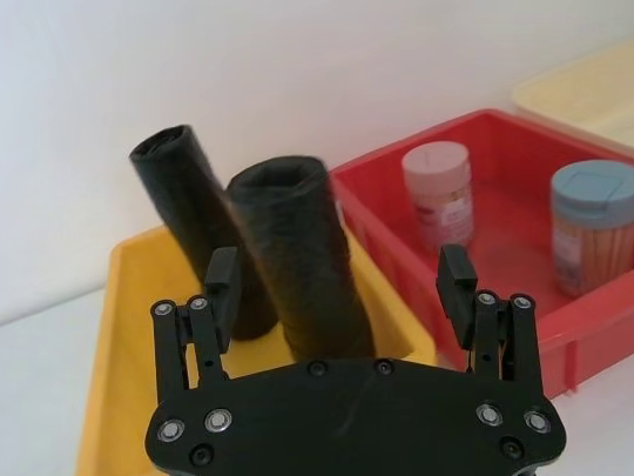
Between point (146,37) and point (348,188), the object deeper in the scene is point (348,188).
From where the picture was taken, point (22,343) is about 41.9 centimeters away.
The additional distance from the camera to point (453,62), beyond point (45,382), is 9.9 centimeters.
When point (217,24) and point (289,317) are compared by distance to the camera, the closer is point (289,317).
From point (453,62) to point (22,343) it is 49.9 centimeters.
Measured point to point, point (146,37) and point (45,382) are 29.2 centimeters apart.
